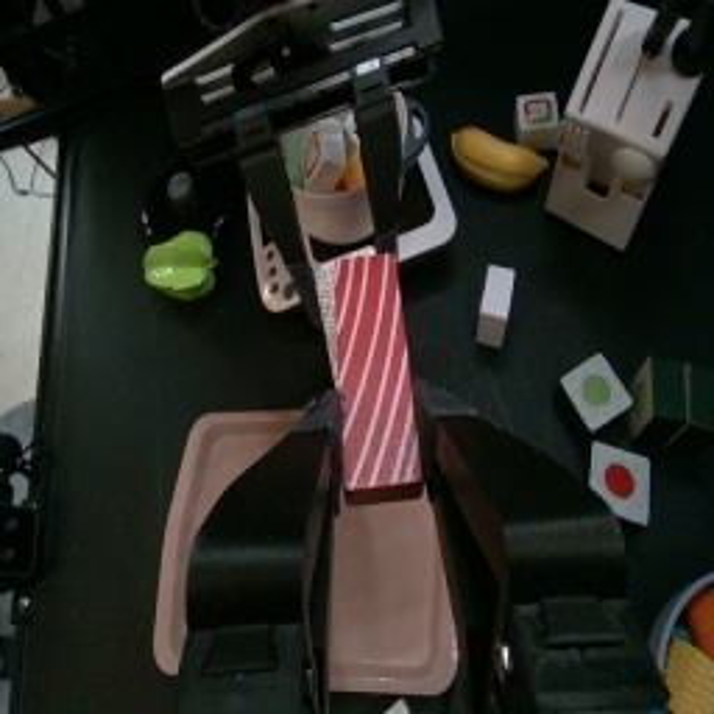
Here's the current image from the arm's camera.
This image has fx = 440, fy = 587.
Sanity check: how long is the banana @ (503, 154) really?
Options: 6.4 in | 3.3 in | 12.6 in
3.3 in
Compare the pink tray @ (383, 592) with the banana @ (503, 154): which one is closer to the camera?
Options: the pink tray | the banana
the pink tray
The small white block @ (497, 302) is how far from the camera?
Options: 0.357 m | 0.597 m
0.357 m
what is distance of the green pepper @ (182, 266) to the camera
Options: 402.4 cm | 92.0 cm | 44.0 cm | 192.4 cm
44.0 cm
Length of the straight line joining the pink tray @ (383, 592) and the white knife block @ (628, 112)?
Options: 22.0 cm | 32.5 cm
32.5 cm
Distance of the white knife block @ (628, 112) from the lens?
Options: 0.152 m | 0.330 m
0.330 m
